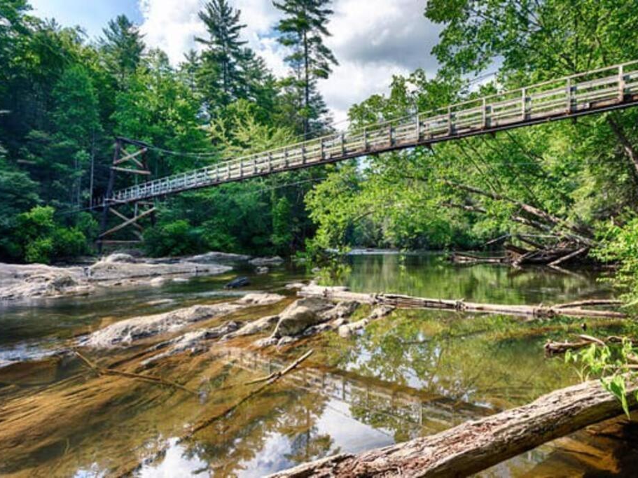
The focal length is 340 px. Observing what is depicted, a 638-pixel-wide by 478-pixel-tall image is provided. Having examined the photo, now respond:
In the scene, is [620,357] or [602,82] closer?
[620,357]

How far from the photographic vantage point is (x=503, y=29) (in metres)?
9.89

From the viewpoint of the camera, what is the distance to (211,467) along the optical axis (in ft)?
8.19

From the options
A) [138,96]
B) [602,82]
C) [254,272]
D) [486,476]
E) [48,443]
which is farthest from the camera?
[138,96]

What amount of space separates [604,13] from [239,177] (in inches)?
547

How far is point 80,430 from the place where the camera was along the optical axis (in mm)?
3063

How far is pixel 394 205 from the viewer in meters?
11.9

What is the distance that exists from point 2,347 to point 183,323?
2.75m

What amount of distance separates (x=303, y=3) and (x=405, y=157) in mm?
23965

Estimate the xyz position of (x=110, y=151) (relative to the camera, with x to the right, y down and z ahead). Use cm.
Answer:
(-1579, -665, 2602)

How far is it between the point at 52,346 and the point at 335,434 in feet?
17.7

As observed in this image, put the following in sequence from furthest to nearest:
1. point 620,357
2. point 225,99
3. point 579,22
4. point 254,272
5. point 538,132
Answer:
1. point 225,99
2. point 254,272
3. point 538,132
4. point 579,22
5. point 620,357

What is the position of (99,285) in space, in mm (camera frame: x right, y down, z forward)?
(-7976, 1704, 12484)

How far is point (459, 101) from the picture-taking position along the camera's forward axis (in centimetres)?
1147

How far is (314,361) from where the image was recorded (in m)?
4.54

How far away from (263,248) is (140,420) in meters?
22.5

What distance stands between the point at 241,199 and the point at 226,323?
19.4 metres

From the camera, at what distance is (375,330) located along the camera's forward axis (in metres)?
5.94

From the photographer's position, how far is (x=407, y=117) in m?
10.8

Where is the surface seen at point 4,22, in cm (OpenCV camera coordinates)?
(-2047, -1412, 2259)

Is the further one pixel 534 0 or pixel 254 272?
pixel 254 272

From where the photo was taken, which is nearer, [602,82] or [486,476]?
[486,476]

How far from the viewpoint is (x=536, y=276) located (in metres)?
12.6
